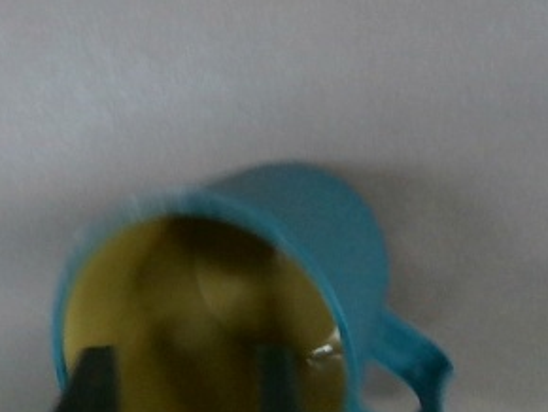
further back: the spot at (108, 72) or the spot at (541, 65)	The spot at (108, 72)
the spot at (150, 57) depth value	28 centimeters
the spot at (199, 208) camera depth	20 centimeters
